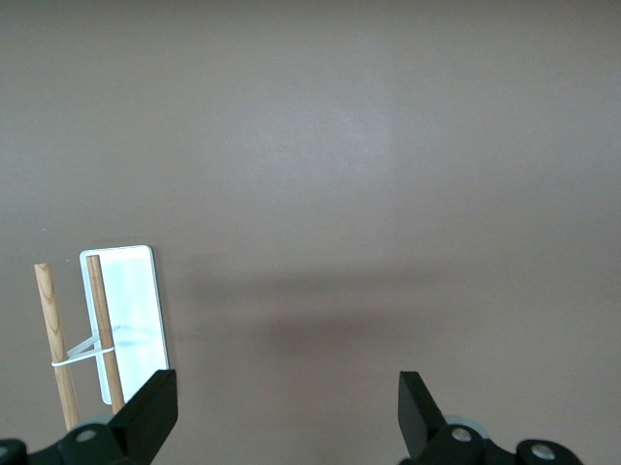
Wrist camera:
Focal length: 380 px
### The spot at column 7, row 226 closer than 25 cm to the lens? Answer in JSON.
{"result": false}

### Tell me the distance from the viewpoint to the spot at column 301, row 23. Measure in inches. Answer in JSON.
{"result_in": 20.0}

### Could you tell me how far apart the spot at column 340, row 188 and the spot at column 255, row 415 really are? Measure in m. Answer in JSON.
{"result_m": 0.370}

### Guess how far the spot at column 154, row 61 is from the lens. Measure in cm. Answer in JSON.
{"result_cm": 51.9}

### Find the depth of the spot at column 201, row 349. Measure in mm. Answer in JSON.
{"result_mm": 568}

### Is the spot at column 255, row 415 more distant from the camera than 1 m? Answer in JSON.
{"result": false}

